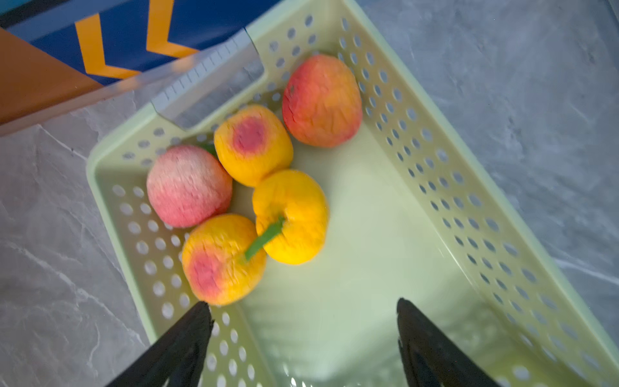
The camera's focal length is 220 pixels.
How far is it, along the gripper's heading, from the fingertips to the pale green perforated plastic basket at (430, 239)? 86mm
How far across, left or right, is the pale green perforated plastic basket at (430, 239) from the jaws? Right: 108mm
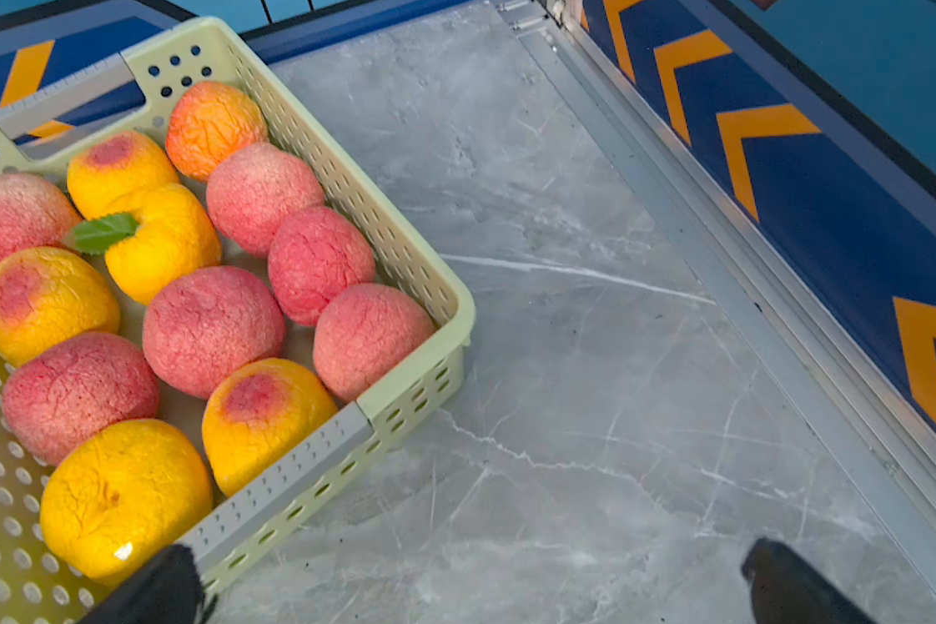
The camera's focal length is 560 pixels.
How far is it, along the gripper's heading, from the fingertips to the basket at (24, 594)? 74mm
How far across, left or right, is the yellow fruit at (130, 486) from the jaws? Left: 145mm
